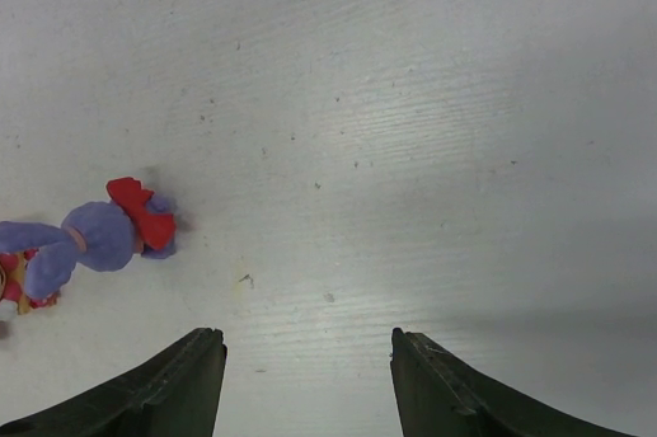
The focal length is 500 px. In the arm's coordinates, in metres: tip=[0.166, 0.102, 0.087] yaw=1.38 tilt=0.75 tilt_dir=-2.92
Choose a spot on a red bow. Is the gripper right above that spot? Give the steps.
Red bow: pixel (151, 222)
Going straight down, the gripper lands at: (369, 255)
Gap right in the picture ≈ -0.106 m
Gap up in the picture ≈ 0.012 m
Picture right, in the arm's axes = (cos(yaw), sin(yaw)) = (cos(1.38), sin(1.38)) = (0.190, 0.982)
Picture up, in the arm's axes = (-sin(yaw), cos(yaw)) = (-0.982, 0.190)
Move = gap right × picture right + gap up × picture up = -0.106 × (0.190, 0.982) + 0.012 × (-0.982, 0.190) = (-0.032, -0.102) m
Goal = tip + move = (0.166, 0.102) + (-0.032, -0.102) = (0.134, 0.000) m
Distance to move = √((-0.032)² + (-0.102)²) = 0.107 m
Lined up (within 0.02 m)? 0.107 ≥ 0.02, so no
